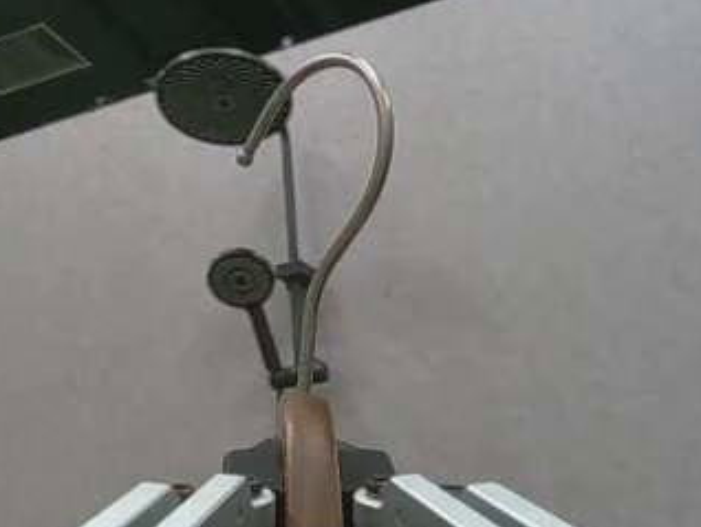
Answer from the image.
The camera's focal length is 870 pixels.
Question: Out of pixel [640, 318] and pixel [181, 382], which is closer in?
Answer: pixel [640, 318]

Question: Distance, pixel [669, 93] to pixel [640, 318]?
Answer: 0.39 m

Question: Tell me if pixel [669, 93] is nearer to the camera than 1.1 m. Yes or no?
Answer: no

Question: How far from the camera would you say pixel [602, 89] is?
Answer: 1.55 m

Question: Estimate depth: pixel [666, 173].
Answer: 1.47 m

Question: Checking: how far is pixel [602, 89] from pixel [353, 151]?
Answer: 0.46 m

